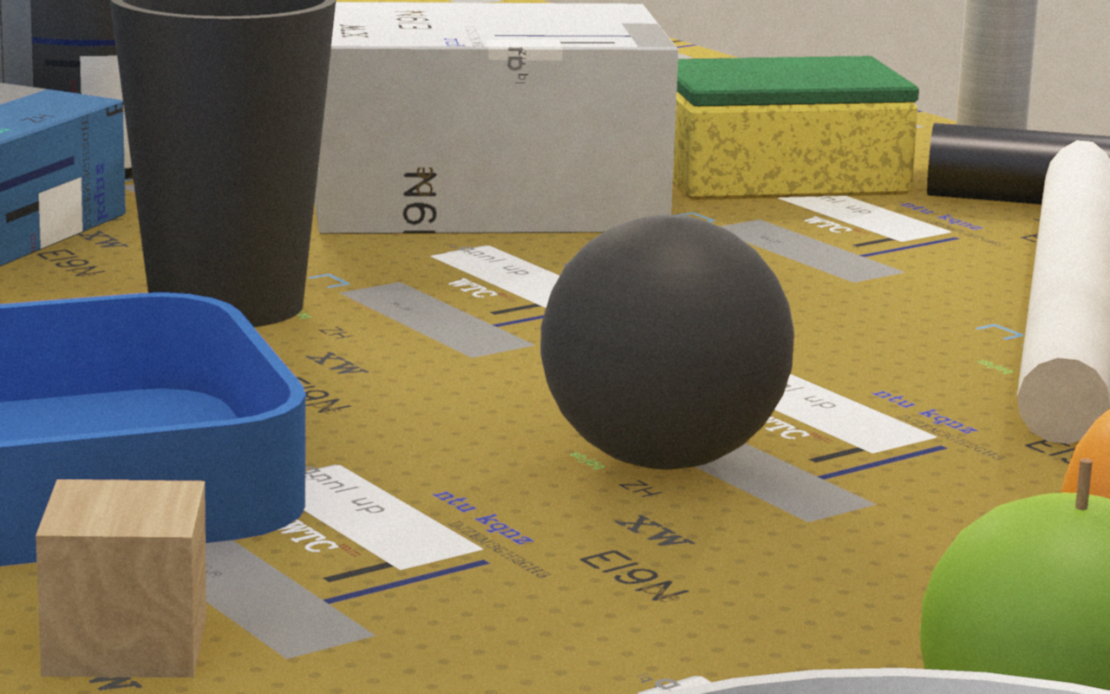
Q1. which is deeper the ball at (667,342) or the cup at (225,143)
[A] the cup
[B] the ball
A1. [A]

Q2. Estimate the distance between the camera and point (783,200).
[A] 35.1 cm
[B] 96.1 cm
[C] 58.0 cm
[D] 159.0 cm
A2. [B]

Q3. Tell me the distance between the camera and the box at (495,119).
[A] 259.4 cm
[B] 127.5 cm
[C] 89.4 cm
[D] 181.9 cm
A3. [C]

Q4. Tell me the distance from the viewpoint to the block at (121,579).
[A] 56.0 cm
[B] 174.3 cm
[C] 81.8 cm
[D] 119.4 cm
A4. [A]

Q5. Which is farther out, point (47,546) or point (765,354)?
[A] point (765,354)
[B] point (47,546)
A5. [A]

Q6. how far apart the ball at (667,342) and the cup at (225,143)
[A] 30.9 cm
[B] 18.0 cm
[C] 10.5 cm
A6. [B]

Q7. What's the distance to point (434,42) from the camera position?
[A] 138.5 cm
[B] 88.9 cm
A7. [B]

